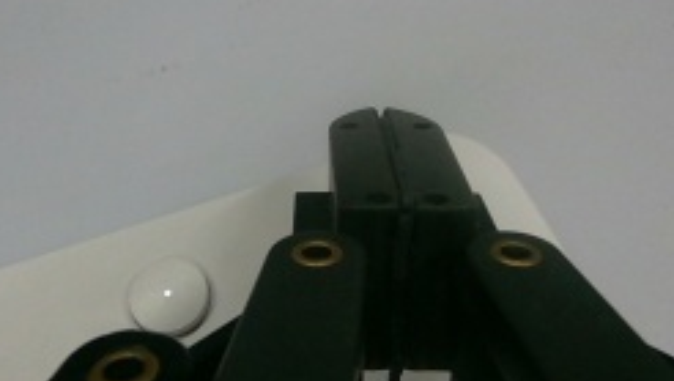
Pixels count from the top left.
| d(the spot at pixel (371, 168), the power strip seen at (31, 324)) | 0.066m |
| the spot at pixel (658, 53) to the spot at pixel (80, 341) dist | 0.184m |
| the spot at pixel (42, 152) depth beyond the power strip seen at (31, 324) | 0.054m |
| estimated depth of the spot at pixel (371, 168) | 0.091m |
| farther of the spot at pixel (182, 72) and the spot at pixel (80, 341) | The spot at pixel (182, 72) |
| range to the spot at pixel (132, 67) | 0.173m |
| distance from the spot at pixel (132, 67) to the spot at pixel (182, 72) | 0.015m |
